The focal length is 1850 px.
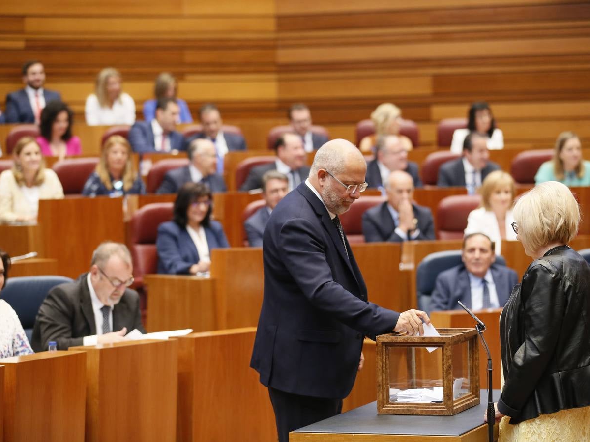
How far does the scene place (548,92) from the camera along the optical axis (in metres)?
14.7

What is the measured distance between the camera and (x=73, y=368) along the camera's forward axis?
5058 millimetres

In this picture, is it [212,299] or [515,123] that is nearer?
[212,299]

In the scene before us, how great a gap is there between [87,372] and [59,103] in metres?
6.78

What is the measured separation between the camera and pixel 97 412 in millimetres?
5226

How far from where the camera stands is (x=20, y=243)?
8.81 meters

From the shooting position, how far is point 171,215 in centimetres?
919

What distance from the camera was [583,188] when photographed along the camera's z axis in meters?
10.0

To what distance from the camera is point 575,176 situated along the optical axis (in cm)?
1114

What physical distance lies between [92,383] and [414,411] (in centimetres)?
135

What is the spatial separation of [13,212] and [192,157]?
4.74ft

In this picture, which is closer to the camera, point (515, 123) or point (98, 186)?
point (98, 186)

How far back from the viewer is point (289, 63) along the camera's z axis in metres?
15.7

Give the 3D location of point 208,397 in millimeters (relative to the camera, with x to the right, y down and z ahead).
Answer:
(-278, 566, 5920)

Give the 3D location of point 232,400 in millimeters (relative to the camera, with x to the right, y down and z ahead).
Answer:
(-205, 586, 6052)

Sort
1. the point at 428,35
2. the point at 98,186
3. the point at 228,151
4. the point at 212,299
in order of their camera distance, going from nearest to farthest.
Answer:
1. the point at 212,299
2. the point at 98,186
3. the point at 228,151
4. the point at 428,35

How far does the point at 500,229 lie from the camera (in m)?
9.07

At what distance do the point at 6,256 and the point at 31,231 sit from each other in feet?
9.67

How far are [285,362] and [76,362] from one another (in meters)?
0.89

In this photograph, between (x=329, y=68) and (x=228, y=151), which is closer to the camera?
(x=228, y=151)

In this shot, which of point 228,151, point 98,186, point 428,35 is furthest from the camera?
point 428,35

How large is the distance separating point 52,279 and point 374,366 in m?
1.20

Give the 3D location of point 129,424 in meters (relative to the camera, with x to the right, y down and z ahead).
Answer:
(-0.48, 0.59, 5.39)
